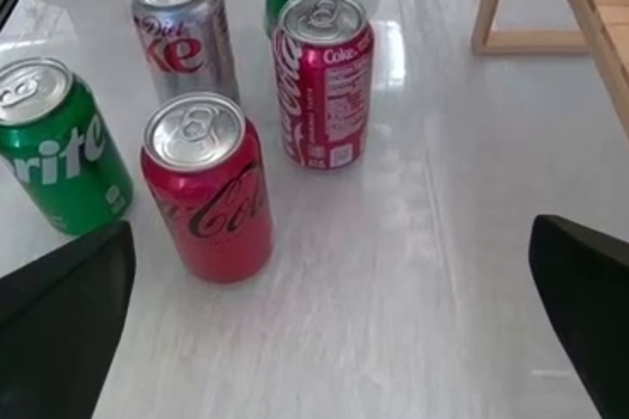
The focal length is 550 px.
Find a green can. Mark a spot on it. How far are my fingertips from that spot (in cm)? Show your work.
Where the fingertips would meet: pixel (333, 249), depth ≈ 10.9 cm
Green can: pixel (43, 126), depth ≈ 31.1 cm
Forward = object depth - fingertip depth = 31.1 - 10.9 = 20.2 cm
Right of the fingertips ≈ -14.5 cm
Down from the fingertips ≈ -3.5 cm
Distance = sqrt(forward^2 + right^2 + down^2) = sqrt(20.2^2 + (-14.5)^2 + (-3.5)^2) = 25.1 cm
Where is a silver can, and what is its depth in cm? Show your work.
Pixel: (179, 19)
Edges: (142, 43), (228, 28)
Size in the image = sqrt((228 - 142)^2 + (43 - 28)^2) = 87 px
Physical size ≈ 6.2 cm
Distance = focal length * physical size / size in the image = 550 * 6.2 / 87 = 39.2 cm
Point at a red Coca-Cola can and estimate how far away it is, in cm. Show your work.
Pixel: (203, 167)
Edges: (153, 196), (264, 179)
Size in the image = sqrt((264 - 153)^2 + (196 - 179)^2) = 112 px
Physical size ≈ 6.1 cm
Distance = focal length * physical size / size in the image = 550 * 6.1 / 112 = 30.0 cm
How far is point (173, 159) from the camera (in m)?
0.282
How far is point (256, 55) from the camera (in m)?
0.518
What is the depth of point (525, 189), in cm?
40.1
